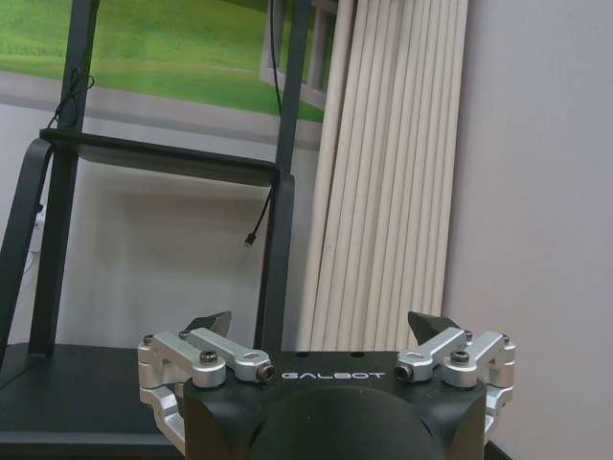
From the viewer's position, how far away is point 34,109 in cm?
99.5

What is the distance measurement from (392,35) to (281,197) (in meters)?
0.54

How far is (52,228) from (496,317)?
1044 mm

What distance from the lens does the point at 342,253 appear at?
968mm

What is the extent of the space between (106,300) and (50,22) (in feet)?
2.50

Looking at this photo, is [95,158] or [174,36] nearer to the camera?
[95,158]

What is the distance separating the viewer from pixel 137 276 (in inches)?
41.09

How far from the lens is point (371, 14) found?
979mm

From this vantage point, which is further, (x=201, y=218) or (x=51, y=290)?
(x=201, y=218)

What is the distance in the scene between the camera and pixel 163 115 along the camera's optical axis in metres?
1.04

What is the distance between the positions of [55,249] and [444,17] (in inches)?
45.66

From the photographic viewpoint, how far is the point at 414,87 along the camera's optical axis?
992mm

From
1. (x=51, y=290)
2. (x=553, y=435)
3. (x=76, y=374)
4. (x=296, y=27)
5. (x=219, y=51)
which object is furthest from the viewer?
(x=219, y=51)

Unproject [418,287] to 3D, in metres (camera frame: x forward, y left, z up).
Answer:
(0.997, -0.309, -0.142)

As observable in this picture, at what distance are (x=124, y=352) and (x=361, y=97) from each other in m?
0.91

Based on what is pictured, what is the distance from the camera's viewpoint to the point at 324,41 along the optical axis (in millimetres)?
1105

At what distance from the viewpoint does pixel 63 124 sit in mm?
867

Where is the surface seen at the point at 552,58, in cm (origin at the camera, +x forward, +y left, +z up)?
(75.6, -51.0, 35.9)

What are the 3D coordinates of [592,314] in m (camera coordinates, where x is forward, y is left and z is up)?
(0.612, -0.478, -0.132)

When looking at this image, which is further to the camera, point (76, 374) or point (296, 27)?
point (296, 27)

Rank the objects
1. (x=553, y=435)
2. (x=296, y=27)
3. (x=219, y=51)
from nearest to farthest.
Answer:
(x=553, y=435) < (x=296, y=27) < (x=219, y=51)

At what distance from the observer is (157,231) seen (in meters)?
1.05

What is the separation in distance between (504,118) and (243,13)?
76.2cm
